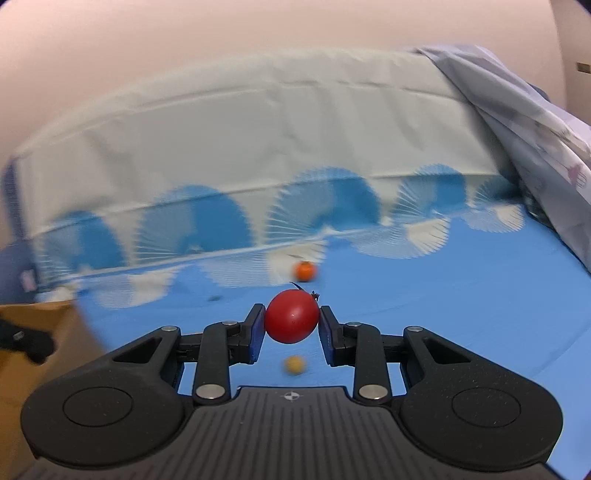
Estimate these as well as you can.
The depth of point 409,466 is 34 millimetres.
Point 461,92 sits 568 millimetres from the camera.
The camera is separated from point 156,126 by 487 millimetres.
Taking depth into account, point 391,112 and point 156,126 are 521 millimetres apart.
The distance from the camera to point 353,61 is 519 millimetres.
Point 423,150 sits 590 millimetres from the camera.
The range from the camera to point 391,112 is 559 millimetres.
